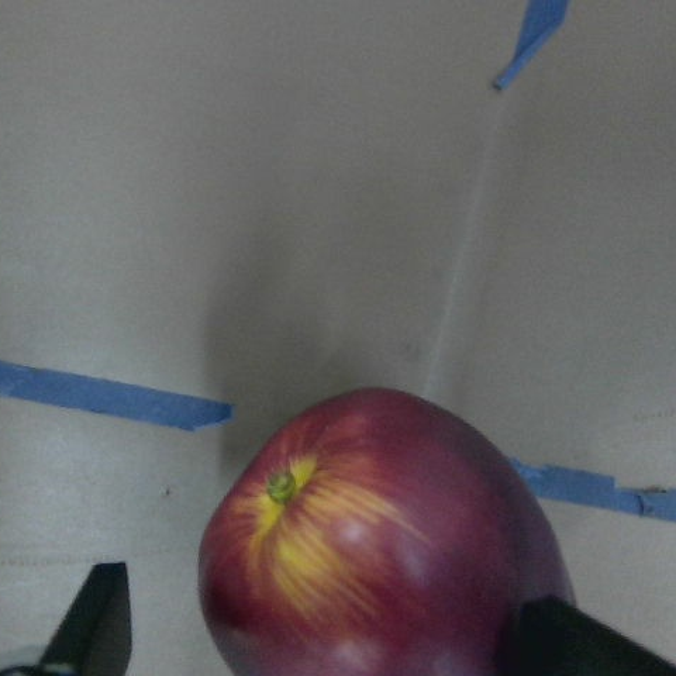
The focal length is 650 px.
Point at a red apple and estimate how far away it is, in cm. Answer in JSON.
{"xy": [379, 545], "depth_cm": 11.9}
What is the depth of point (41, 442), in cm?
18.2
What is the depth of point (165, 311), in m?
0.175
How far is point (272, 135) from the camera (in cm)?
16.7
